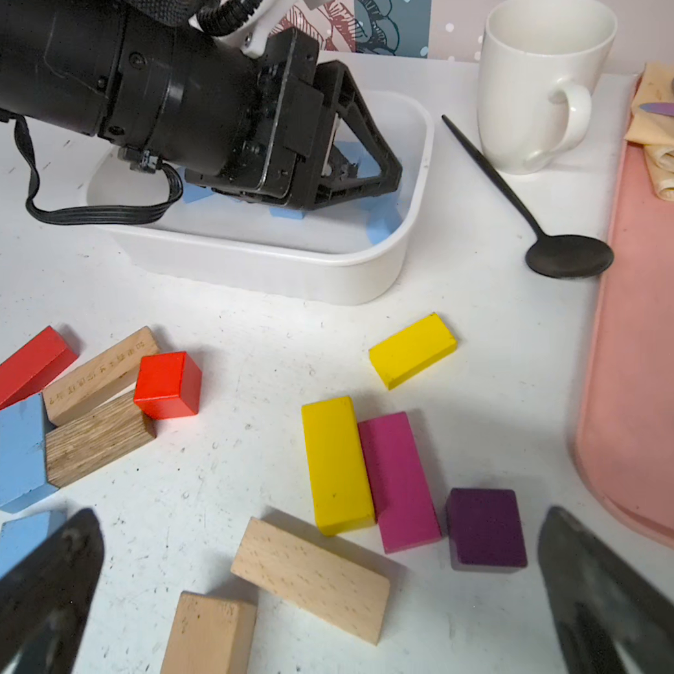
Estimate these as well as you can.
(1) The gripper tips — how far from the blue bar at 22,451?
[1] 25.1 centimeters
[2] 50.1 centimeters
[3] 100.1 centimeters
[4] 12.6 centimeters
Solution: 1
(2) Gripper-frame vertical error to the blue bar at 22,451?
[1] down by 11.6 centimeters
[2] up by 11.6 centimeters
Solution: 1
